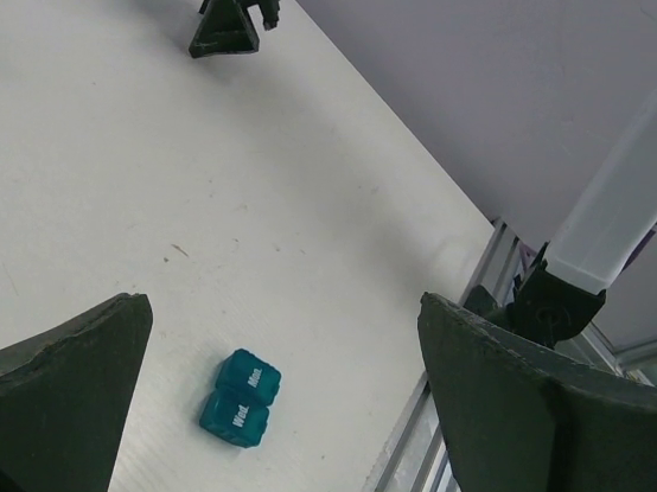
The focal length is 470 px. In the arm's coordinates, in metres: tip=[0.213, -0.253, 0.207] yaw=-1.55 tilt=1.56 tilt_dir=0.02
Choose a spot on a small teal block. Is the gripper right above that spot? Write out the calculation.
Small teal block: at (238, 397)
Going straight down, the gripper lands at: (110, 444)
Gap right in the picture ≈ 0.070 m
Gap up in the picture ≈ 0.037 m
Picture right, in the arm's axes = (cos(yaw), sin(yaw)) = (cos(-1.55), sin(-1.55)) = (0.021, -1.000)
Picture up, in the arm's axes = (-sin(yaw), cos(yaw)) = (1.000, 0.021)
Move = gap right × picture right + gap up × picture up = 0.070 × (0.021, -1.000) + 0.037 × (1.000, 0.021) = (0.038, -0.069) m
Goal = tip + move = (0.213, -0.253) + (0.038, -0.069) = (0.251, -0.322) m
Length of the move = √(0.038² + (-0.069)²) = 0.079 m
Lined up (within 0.02 m)? 0.079 ≥ 0.02, so no
